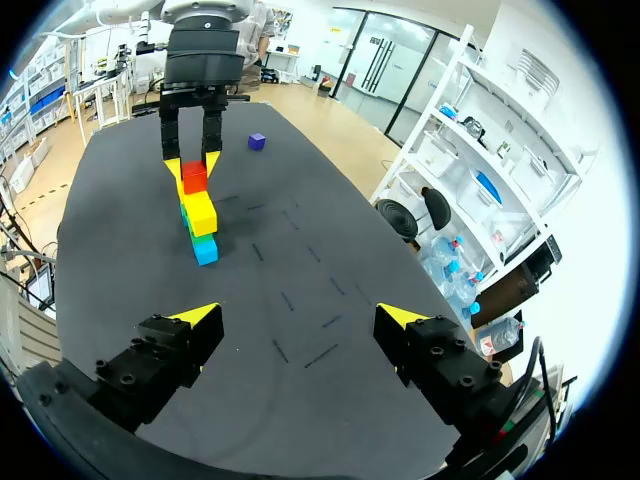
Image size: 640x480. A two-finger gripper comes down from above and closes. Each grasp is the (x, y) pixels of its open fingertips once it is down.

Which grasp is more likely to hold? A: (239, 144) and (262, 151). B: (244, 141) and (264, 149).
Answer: B

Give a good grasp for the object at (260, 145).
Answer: [[244, 142], [267, 145]]

